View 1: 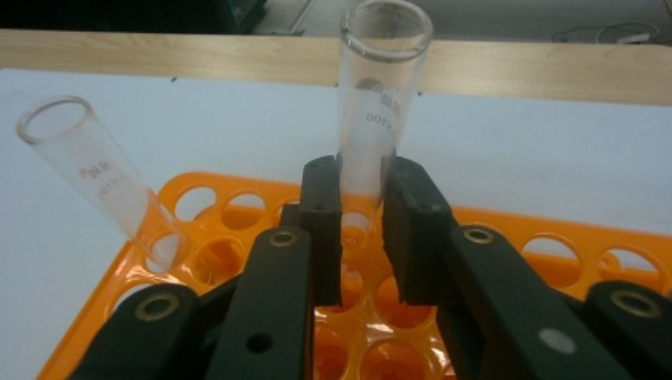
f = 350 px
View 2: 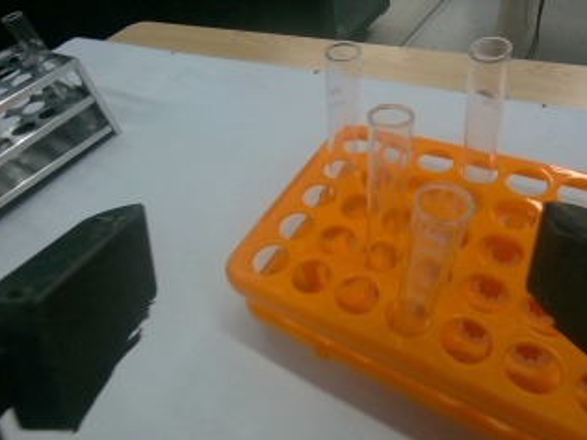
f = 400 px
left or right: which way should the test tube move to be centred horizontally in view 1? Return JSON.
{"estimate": "right"}

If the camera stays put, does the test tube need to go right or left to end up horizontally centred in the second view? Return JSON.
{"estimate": "left"}

